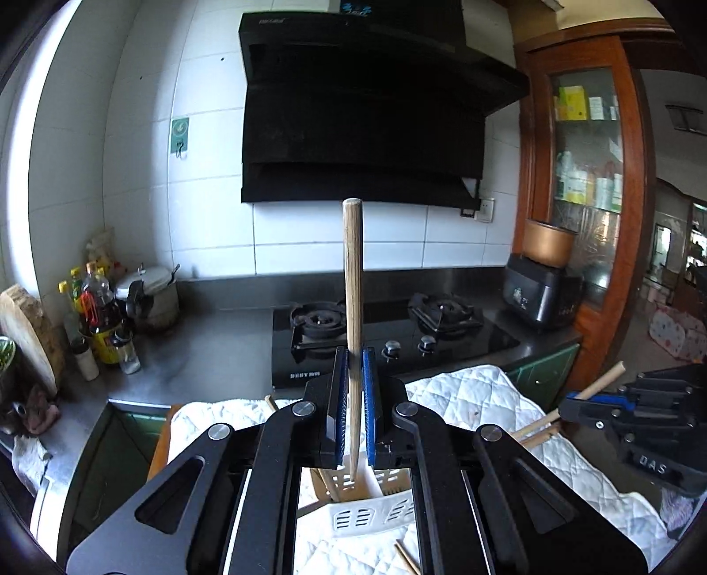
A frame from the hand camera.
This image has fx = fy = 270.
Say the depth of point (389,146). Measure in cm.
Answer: approx. 81.1cm
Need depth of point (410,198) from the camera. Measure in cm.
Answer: approx. 91.5cm
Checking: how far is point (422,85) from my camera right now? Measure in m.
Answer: approx. 0.702m
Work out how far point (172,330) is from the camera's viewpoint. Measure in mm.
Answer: approx. 738mm
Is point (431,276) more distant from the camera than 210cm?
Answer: nope
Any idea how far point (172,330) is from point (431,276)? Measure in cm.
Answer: approx. 99.2cm
